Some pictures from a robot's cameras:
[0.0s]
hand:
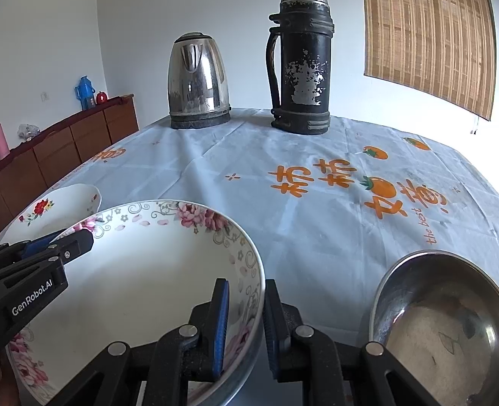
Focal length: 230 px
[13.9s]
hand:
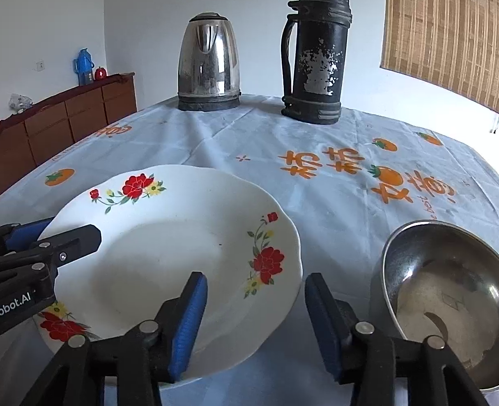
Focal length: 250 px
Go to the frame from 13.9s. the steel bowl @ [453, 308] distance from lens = 4.9 inches
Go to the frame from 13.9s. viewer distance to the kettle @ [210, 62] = 20.3 inches
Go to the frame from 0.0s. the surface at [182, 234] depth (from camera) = 6.8 inches
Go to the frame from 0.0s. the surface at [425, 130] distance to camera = 53.1 inches
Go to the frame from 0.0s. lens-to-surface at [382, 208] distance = 10.0 inches
